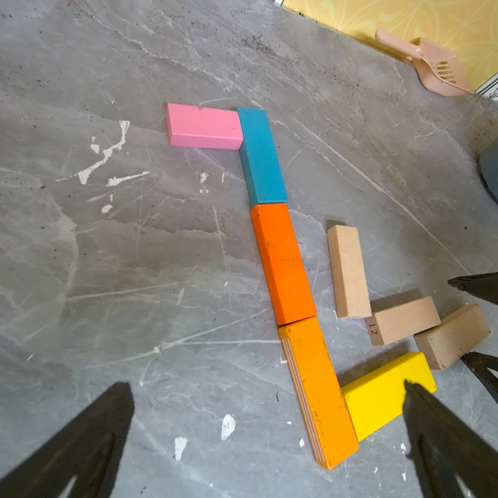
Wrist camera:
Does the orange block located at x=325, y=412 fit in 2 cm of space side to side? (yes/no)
No.
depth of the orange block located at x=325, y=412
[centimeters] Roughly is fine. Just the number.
19
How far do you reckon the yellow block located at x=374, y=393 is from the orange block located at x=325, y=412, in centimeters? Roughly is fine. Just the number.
5
